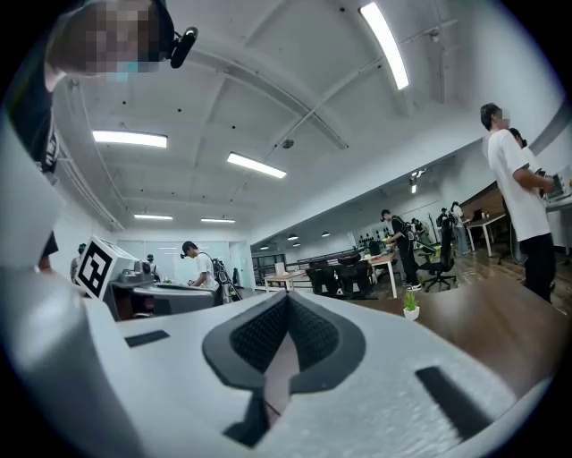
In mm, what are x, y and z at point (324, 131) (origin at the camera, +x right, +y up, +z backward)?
(791, 1969, -2491)

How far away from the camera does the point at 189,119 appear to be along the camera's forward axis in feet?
5.929

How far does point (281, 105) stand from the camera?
1.827 m

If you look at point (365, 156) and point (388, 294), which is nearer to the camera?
point (388, 294)

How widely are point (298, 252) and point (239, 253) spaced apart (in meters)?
2.678

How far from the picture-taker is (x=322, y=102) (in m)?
1.501

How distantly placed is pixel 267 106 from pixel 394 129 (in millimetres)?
2685

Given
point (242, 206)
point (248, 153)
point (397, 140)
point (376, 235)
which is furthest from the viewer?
point (242, 206)

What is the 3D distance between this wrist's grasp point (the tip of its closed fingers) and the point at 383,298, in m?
3.016

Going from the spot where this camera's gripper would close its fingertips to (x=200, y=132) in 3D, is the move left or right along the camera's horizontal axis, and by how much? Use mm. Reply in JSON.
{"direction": "left", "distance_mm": 1799}

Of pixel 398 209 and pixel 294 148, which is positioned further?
pixel 398 209

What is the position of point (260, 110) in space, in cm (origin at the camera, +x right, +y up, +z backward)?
(-51.1, 213.6, -205.8)

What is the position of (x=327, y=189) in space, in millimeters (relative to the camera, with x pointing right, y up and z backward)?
(1055, 930, -3427)

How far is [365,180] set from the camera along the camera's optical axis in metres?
2.693

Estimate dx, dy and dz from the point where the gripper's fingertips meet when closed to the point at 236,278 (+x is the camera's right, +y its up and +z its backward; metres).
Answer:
(-2.306, -2.398, -5.497)

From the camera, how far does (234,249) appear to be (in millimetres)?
5809

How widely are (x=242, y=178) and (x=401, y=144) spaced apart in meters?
4.230

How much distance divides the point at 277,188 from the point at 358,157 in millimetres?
2874

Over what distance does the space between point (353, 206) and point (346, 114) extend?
11.201ft

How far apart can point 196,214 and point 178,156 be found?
113.67 inches

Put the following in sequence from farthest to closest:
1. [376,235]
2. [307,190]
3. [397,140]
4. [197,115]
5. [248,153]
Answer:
[376,235]
[307,190]
[248,153]
[397,140]
[197,115]

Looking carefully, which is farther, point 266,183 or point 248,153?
point 266,183

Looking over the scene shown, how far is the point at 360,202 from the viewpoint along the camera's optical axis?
15.900 feet

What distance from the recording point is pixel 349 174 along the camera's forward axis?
2.961 m

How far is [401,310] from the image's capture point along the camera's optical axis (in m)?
0.470

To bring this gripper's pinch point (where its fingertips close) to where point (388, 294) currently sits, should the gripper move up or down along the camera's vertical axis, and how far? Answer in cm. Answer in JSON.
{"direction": "down", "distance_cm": 136.1}

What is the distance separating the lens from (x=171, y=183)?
10.816 ft
